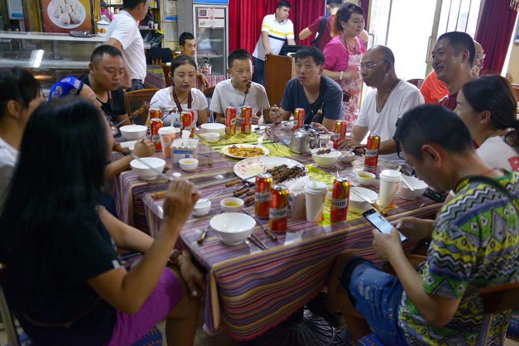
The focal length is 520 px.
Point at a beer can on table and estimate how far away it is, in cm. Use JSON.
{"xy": [279, 208], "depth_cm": 173.8}
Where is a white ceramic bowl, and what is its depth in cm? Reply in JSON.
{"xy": [232, 227], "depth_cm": 175.6}
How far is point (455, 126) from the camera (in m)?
1.501
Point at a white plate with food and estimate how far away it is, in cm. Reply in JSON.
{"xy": [269, 165], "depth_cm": 231.9}
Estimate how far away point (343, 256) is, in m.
1.830
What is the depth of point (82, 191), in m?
1.420
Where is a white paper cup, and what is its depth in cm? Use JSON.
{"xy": [315, 200], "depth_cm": 180.1}
